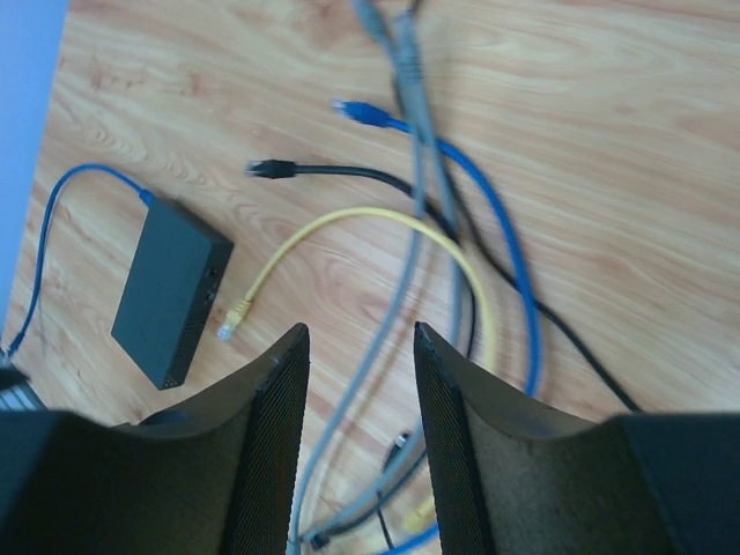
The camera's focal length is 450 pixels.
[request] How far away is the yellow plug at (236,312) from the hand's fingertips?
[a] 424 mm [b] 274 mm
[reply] b
